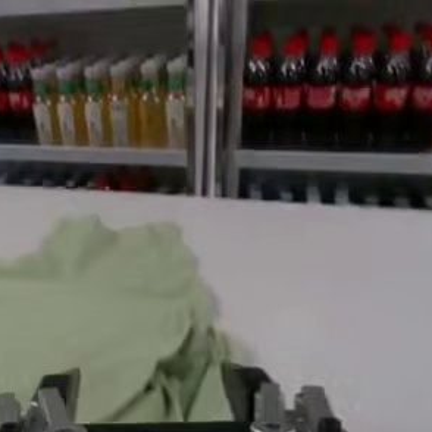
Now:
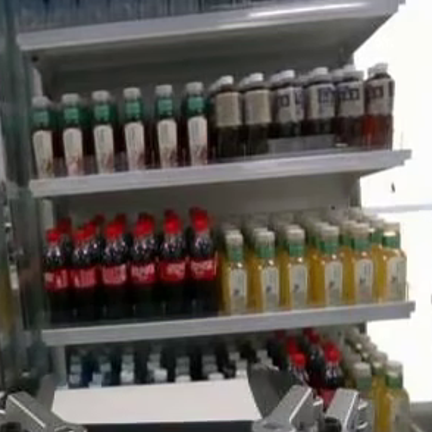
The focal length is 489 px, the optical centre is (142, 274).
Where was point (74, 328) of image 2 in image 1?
[266, 151]
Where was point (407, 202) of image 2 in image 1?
out of view
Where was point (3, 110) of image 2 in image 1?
out of view
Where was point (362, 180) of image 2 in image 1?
out of view
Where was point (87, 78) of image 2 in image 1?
out of view
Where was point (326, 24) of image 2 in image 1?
out of view
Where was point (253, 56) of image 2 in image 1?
out of view
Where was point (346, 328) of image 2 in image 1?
out of view
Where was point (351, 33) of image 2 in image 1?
out of view
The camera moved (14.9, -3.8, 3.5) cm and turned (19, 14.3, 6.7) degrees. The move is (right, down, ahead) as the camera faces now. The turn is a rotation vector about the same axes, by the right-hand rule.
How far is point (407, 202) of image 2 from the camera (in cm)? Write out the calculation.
Match in image 1: out of view, so can't triangulate
Estimated depth: about 150.0 cm
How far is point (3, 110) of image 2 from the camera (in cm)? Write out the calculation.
Match in image 1: out of view, so can't triangulate
Estimated depth: about 104.7 cm
